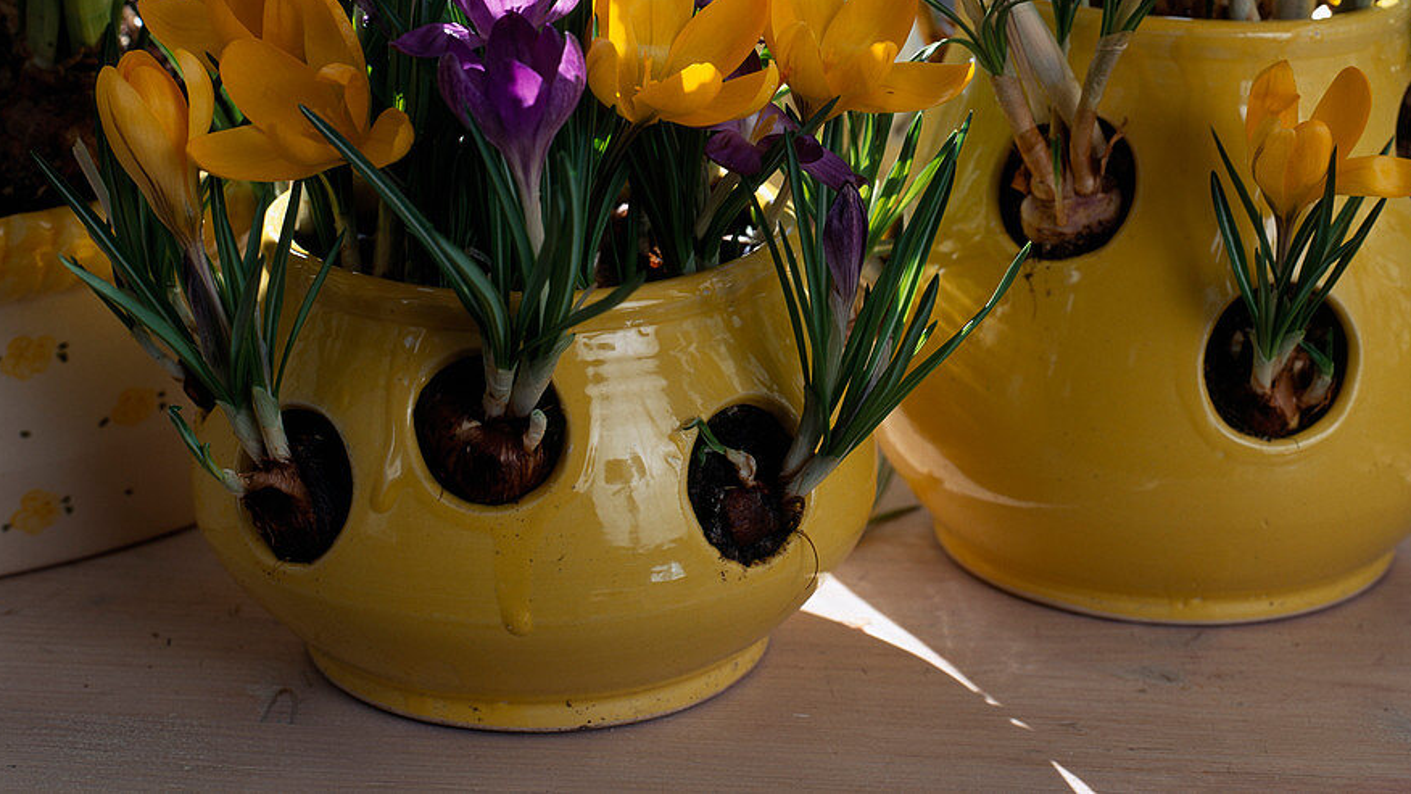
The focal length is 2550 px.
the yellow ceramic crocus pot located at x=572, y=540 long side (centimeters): 17.9
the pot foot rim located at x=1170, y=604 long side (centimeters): 13.4
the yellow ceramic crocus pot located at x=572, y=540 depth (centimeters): 67.9
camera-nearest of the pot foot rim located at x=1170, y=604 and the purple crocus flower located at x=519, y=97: purple crocus flower
